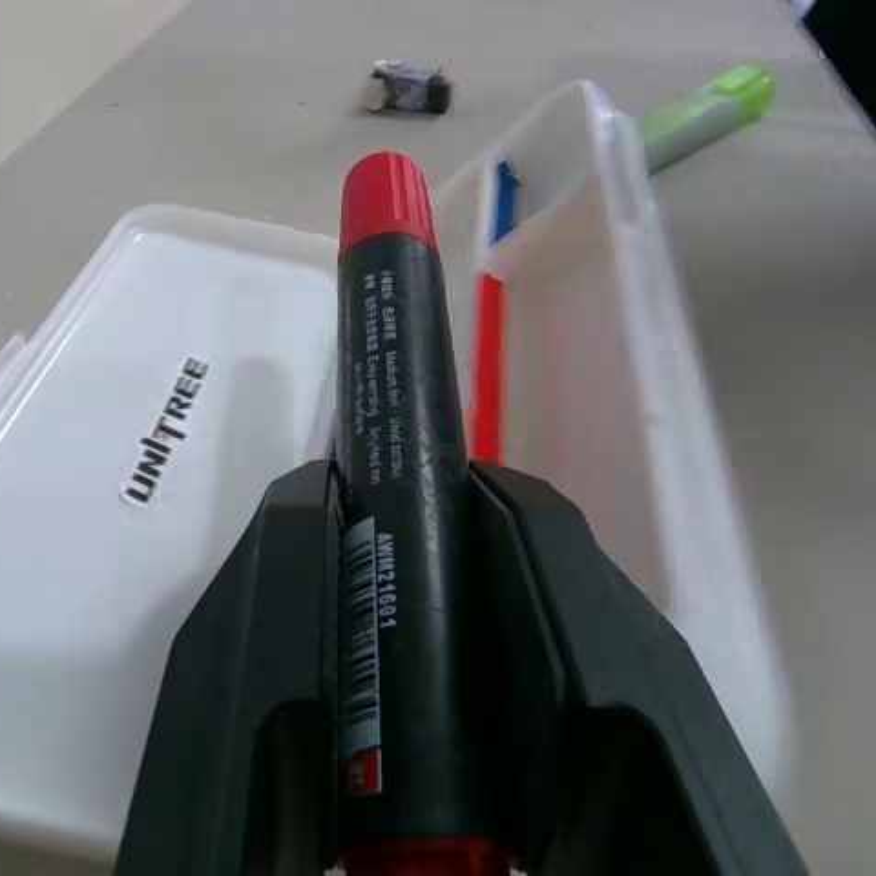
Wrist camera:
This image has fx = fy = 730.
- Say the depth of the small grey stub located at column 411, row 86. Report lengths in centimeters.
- It's roughly 34.4 cm from the lens.
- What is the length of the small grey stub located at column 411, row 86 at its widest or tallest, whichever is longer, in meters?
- It measures roughly 0.041 m.
